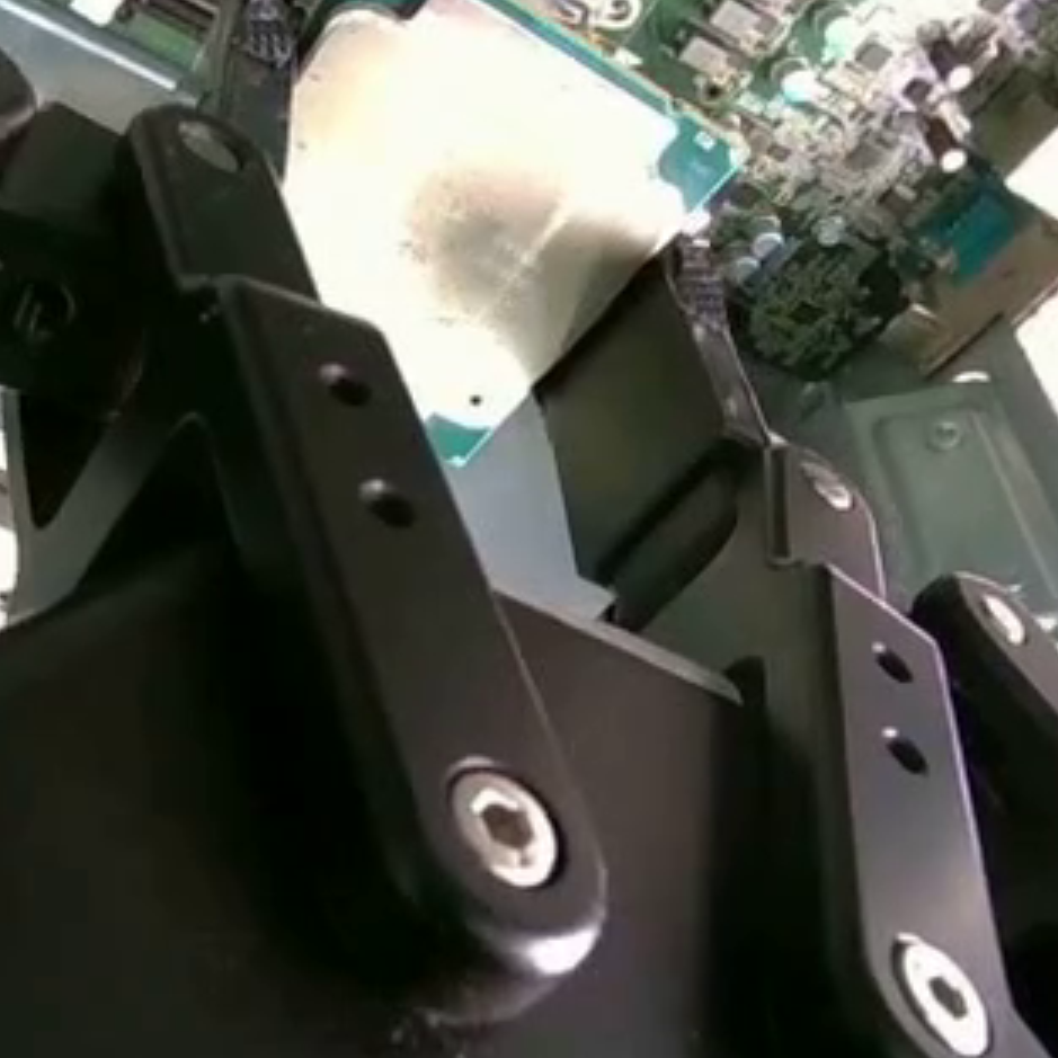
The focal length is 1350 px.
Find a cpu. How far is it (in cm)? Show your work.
Location: (468, 187)
Edges: (315, 50), (595, 310)
Apparent span = sqrt((595 - 315)^2 + (310 - 50)^2) = 382 px
Actual span: about 4.4 cm
Distance = focal length * actual span / apparent span = 1350 * 4.4 / 382 = 15.5 cm
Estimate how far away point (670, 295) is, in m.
0.150
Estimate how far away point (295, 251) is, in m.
0.111
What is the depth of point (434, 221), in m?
0.152
